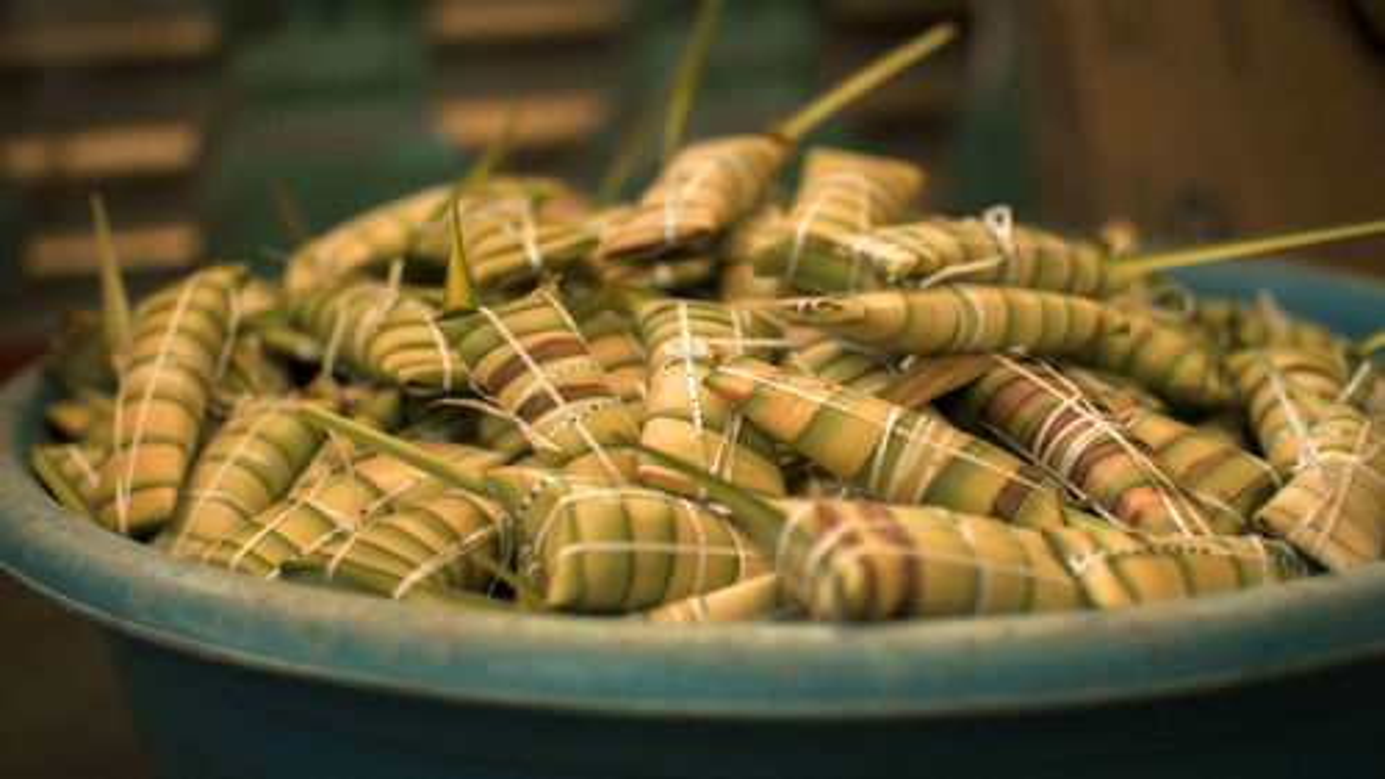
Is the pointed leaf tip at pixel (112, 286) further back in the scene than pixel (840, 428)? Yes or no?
Yes
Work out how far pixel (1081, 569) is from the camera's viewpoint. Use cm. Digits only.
54
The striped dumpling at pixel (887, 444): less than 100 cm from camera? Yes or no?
Yes
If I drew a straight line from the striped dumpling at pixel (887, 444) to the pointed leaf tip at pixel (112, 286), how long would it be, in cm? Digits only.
34
